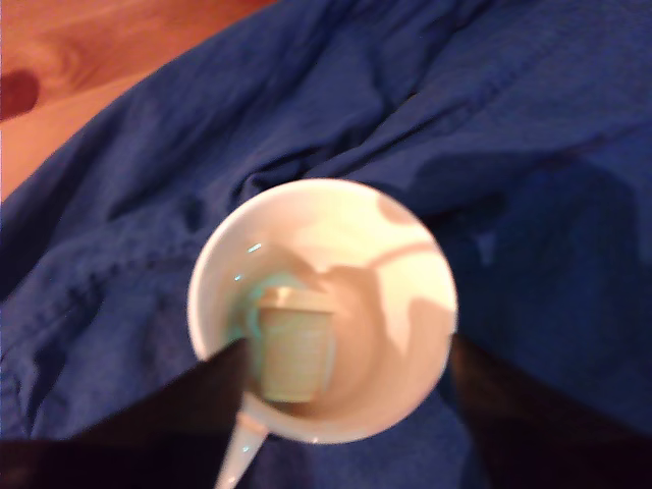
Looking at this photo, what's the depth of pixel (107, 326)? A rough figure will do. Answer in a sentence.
The distance from the camera to pixel (107, 326) comes out to 193 millimetres.
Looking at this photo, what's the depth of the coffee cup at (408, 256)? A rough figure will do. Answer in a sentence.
The distance from the camera to the coffee cup at (408, 256) comes out to 153 millimetres.
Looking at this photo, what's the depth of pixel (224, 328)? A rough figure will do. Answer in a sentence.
The distance from the camera to pixel (224, 328) comes out to 150 millimetres.
